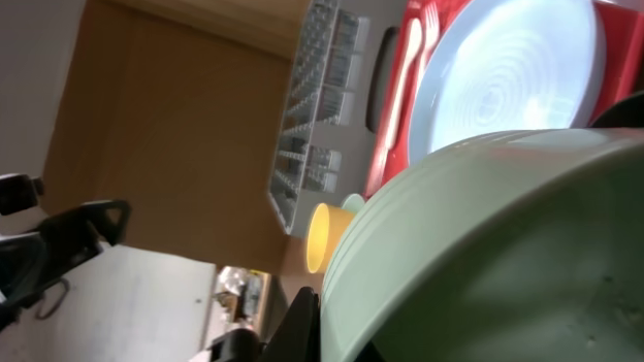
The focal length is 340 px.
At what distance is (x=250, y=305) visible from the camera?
7.152 feet

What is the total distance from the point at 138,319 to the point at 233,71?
95.29 inches

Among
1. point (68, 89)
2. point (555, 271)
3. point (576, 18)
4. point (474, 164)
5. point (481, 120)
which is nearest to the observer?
point (474, 164)

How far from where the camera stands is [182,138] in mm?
1020

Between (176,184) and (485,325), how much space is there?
1.03m

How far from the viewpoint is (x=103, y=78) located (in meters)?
0.97

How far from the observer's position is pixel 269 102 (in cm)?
106.8

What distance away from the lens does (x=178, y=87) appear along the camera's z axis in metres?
1.01

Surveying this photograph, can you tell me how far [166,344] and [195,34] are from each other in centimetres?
255.6

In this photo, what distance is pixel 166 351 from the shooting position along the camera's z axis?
266.3 centimetres

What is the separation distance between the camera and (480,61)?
287 millimetres

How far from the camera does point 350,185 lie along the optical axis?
0.47 m

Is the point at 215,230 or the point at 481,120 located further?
the point at 215,230

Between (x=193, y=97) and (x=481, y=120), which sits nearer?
(x=481, y=120)

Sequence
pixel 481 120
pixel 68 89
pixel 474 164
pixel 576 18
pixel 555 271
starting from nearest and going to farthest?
pixel 474 164 → pixel 555 271 → pixel 576 18 → pixel 481 120 → pixel 68 89

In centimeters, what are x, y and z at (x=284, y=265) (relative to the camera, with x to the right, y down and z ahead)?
(-11.6, 26.1, 103.3)

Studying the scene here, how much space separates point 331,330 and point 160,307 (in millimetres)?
3037

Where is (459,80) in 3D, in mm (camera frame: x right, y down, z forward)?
(129, -94, 312)

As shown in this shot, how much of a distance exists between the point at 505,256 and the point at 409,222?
66mm

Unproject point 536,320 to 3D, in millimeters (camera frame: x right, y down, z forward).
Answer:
(77, 50, 120)

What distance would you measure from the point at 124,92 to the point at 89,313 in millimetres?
2374

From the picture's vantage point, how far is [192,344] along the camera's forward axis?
2.69 meters

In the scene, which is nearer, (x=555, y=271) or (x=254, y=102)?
(x=555, y=271)
